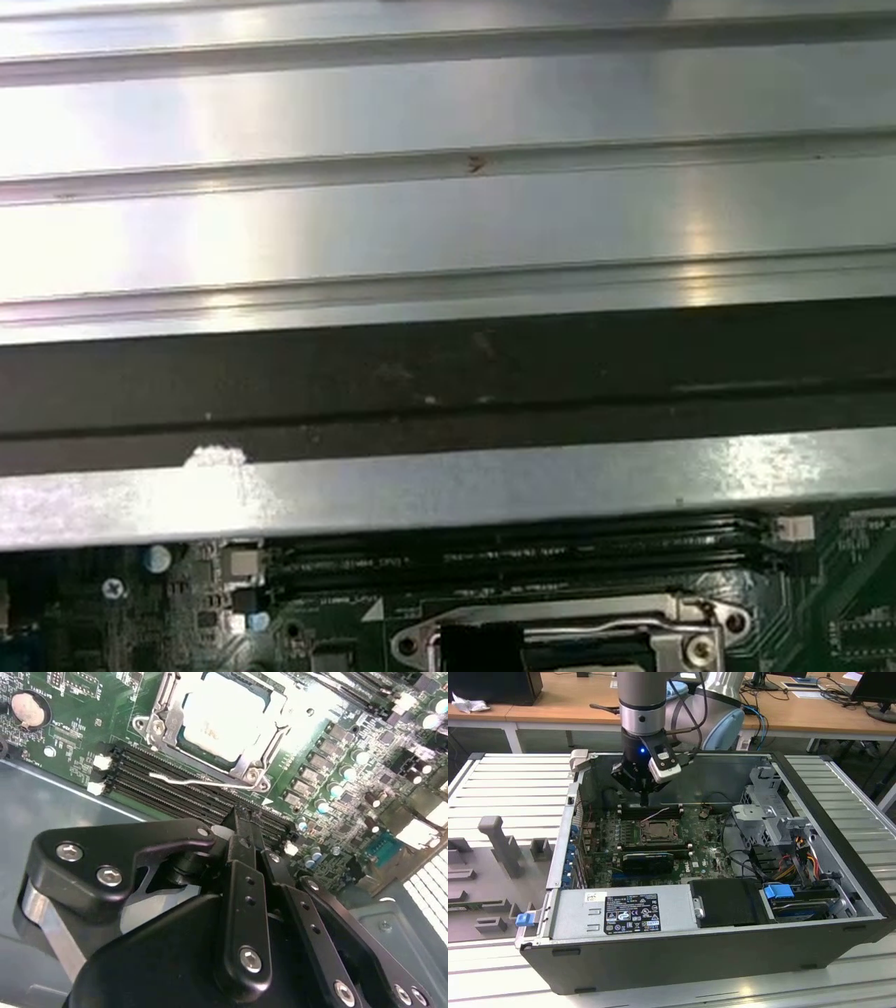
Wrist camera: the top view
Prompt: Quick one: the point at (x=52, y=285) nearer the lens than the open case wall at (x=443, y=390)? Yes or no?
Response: No.

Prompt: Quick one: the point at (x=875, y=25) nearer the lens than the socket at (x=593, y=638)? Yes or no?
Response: No.

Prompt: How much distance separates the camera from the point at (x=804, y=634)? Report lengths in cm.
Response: Approx. 21.3 cm.

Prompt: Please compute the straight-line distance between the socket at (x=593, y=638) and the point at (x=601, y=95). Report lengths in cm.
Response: Approx. 17.3 cm.

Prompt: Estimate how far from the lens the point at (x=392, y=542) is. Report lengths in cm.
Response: Approx. 21.0 cm.

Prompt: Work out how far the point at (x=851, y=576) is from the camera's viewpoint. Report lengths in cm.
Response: Approx. 21.5 cm.

